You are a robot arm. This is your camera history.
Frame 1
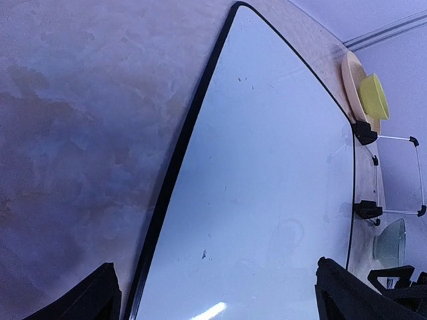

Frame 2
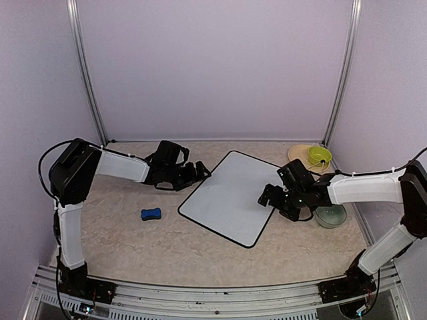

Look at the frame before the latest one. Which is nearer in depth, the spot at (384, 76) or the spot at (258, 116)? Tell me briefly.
The spot at (258, 116) is in front.
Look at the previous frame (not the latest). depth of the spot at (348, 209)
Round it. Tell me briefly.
It's about 31 centimeters away.
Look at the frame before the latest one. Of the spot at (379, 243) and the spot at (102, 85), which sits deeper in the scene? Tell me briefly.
The more distant is the spot at (379, 243).
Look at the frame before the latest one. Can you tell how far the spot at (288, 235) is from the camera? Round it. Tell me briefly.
I'd estimate 21 centimeters.
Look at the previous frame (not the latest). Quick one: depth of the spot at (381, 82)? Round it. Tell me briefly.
54 centimeters.
